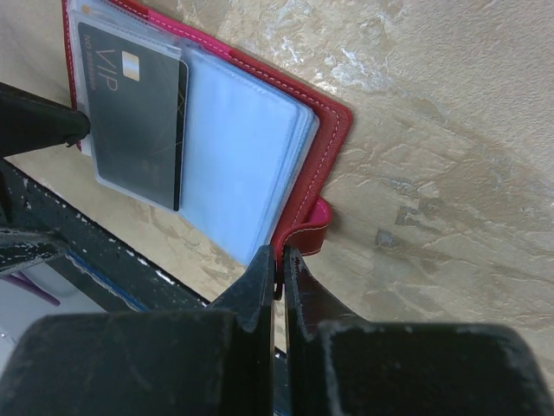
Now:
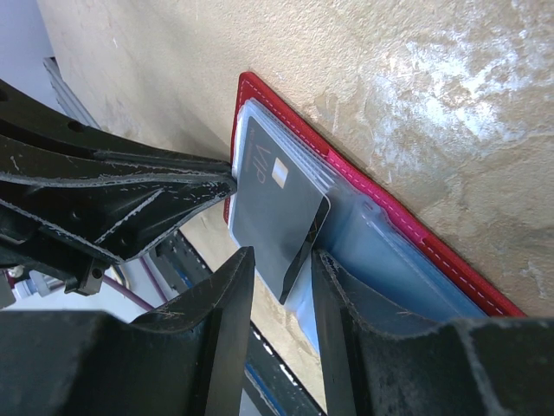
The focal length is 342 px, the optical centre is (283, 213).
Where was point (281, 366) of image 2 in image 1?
[158, 272]
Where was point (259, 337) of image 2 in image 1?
[132, 254]
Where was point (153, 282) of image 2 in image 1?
hidden
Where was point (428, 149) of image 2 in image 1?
out of view
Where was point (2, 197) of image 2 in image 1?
out of view
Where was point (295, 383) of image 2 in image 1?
[173, 283]
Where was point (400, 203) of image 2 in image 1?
[205, 29]
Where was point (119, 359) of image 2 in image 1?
on the gripper
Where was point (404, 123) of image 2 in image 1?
out of view
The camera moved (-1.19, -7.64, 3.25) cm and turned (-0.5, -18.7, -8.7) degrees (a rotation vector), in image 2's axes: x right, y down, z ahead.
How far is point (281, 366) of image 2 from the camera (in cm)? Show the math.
In image 1: (158, 272)
Lens distortion: small
Without the rotation = (158, 272) rotated by (0.5, 18.7, 8.7) degrees = (268, 255)
Disparity in y = 255 - 366 = -111 px
Pixels from centre = 255 - 213 = 42 px
Depth = (focal length · move down - pixels from centre · move ahead) / disparity = (342 · (-7.64) - 42 · 3.25) / (-111) = (-2612.88 - 136.5) / (-111) = -2749.38 / (-111) = 24.8 cm
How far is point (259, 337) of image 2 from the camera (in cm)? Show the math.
In image 1: (132, 254)
Lens distortion: small
Without the rotation = (132, 254) rotated by (0.5, 18.7, 8.7) degrees = (248, 234)
Disparity in y = 234 - 337 = -103 px
Pixels from centre = 234 - 213 = 21 px
Depth = (focal length · move down - pixels from centre · move ahead) / disparity = (342 · (-7.64) - 21 · 3.25) / (-103) = (-2612.88 - 68.25) / (-103) = -2681.13 / (-103) = 26.0 cm
